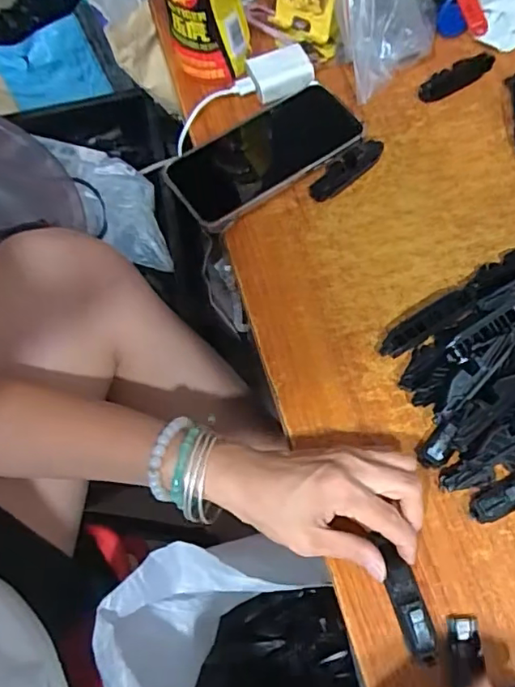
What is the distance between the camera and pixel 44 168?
2.959 feet

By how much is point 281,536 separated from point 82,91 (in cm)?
92.1

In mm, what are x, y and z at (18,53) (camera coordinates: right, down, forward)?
(-342, -419, 910)

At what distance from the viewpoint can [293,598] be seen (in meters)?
0.718

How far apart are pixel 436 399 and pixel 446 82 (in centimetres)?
31.6

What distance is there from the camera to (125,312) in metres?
0.456

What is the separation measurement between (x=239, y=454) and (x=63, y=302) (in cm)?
18.2

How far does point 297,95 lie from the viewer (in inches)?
20.76

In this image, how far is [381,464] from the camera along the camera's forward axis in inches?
12.94

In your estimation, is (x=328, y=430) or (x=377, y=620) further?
(x=328, y=430)

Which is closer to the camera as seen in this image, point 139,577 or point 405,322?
point 405,322

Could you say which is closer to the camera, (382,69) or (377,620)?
(377,620)

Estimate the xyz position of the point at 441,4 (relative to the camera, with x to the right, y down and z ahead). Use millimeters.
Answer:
(174, -310, 520)

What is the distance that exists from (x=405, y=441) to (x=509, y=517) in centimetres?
8.4

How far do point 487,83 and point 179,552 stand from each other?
51.3cm

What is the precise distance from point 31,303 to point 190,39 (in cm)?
27.1

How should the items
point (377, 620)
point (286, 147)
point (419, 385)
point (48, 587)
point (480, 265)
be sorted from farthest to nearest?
1. point (286, 147)
2. point (48, 587)
3. point (480, 265)
4. point (419, 385)
5. point (377, 620)

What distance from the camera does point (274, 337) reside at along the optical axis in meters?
0.427

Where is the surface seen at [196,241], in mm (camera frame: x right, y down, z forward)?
(-87, -151, 893)

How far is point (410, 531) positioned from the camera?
1.047 feet

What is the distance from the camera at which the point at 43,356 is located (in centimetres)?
43.0

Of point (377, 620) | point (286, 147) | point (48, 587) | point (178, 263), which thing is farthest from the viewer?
point (178, 263)

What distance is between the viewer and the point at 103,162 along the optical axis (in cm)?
90.8
